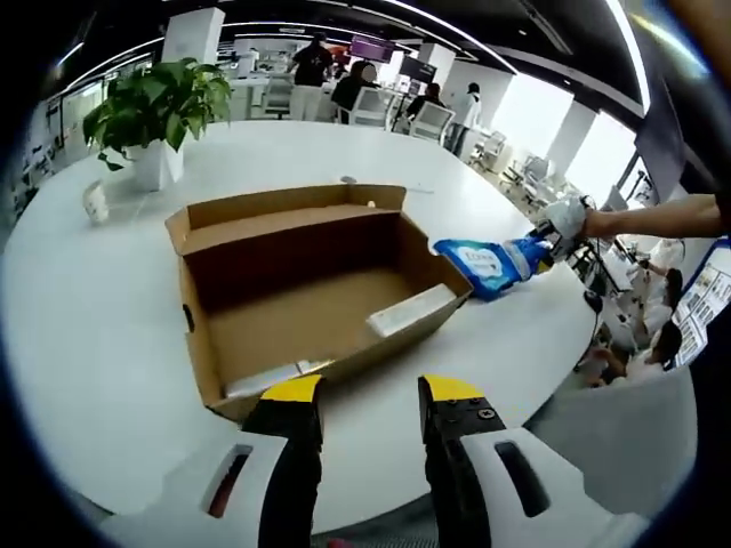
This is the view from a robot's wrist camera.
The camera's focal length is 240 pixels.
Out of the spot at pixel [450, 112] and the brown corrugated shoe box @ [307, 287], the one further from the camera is the spot at pixel [450, 112].
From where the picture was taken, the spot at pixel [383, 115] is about 240.6 cm away.
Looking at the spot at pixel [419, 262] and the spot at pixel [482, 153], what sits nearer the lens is the spot at pixel [419, 262].
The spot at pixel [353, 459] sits 18.6 cm from the camera.
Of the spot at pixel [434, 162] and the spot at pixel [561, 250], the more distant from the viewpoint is the spot at pixel [434, 162].
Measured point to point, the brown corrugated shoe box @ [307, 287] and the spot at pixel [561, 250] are 48.5 cm apart.
